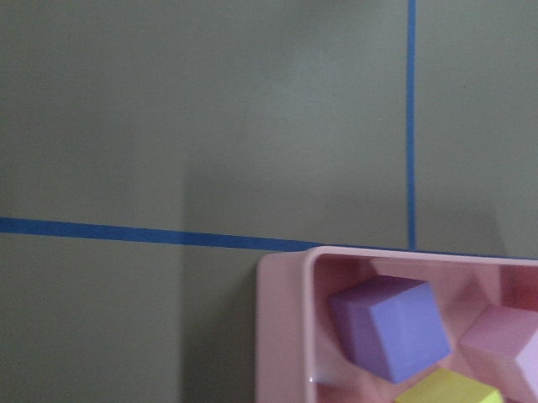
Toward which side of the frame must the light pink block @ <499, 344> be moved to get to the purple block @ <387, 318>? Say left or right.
left
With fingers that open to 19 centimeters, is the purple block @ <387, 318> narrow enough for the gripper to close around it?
Yes.
